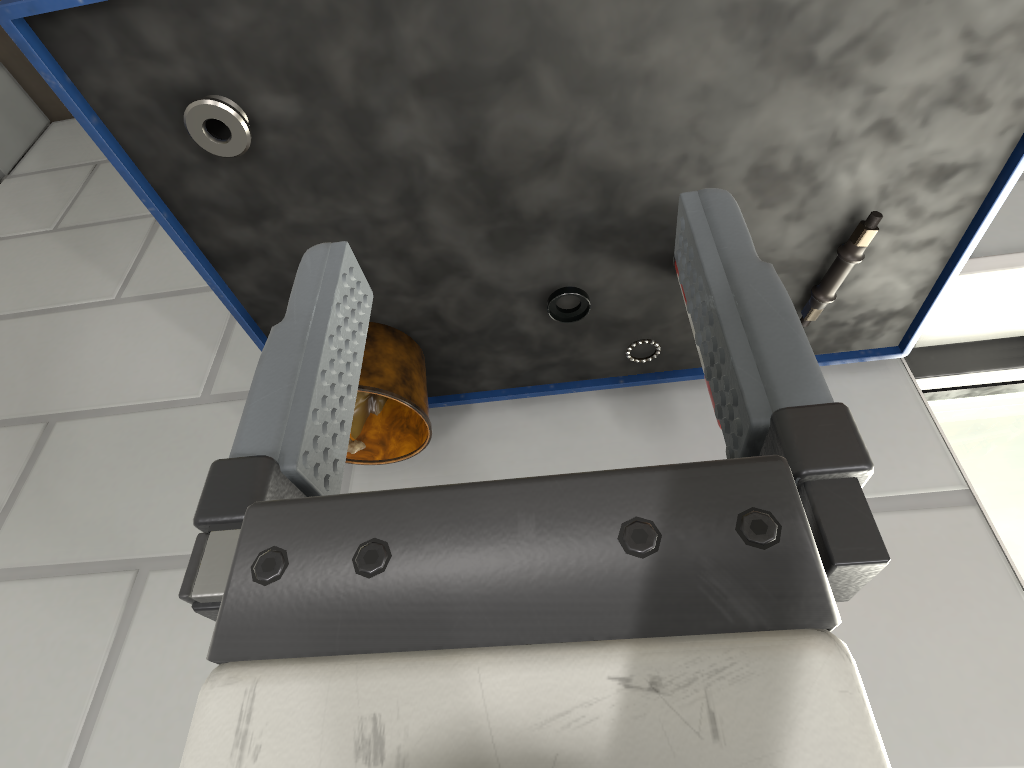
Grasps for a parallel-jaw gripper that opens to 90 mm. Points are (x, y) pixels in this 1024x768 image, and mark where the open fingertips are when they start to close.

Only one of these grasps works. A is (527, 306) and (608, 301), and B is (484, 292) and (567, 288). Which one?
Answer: A

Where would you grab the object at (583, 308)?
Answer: [[557, 331], [583, 269]]

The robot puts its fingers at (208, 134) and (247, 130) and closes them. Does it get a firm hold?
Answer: No

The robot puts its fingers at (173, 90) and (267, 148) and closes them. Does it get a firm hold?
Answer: Yes

